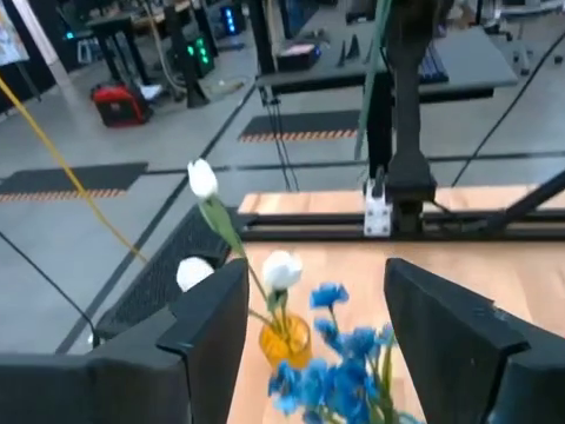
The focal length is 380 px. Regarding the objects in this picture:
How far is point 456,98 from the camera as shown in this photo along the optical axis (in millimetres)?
1144

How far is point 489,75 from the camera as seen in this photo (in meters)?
1.14

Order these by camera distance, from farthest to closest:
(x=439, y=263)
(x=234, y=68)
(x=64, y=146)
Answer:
1. (x=234, y=68)
2. (x=64, y=146)
3. (x=439, y=263)

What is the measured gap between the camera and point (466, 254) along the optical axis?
687 mm

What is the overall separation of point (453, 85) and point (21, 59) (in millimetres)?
6446

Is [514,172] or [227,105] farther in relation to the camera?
[227,105]

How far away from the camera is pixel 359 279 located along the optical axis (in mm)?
690

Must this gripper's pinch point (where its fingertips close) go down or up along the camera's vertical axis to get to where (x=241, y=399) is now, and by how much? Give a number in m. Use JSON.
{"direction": "down", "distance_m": 0.253}

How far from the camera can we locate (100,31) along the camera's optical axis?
4.05 m

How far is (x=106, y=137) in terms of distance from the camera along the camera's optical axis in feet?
13.56

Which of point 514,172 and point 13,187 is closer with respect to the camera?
point 514,172

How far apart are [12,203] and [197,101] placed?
2.12 metres

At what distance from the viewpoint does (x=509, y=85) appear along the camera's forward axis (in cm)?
109.8

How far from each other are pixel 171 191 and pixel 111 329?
1956mm

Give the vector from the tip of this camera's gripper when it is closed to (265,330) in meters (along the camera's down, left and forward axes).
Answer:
(0.150, 0.035, 0.438)

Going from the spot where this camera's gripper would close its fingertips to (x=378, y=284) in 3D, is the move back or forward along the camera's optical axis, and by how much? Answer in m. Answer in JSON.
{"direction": "forward", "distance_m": 0.562}

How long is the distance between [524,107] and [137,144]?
3469mm

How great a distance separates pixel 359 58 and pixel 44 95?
6.20 metres

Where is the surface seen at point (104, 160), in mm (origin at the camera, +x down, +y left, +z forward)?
(-492, 1716, 3667)

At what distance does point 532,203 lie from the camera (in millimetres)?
644

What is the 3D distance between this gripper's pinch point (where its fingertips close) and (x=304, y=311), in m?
0.57

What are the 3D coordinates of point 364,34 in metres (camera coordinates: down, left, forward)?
(-0.649, -0.300, 1.395)

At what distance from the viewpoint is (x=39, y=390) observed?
3.4cm

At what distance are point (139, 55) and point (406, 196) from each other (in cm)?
472.4

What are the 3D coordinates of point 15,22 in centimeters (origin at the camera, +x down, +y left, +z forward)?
(-262.3, 370.3, 527.9)

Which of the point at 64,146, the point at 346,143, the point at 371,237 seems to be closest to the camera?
the point at 371,237

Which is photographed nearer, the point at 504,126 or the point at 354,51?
the point at 354,51
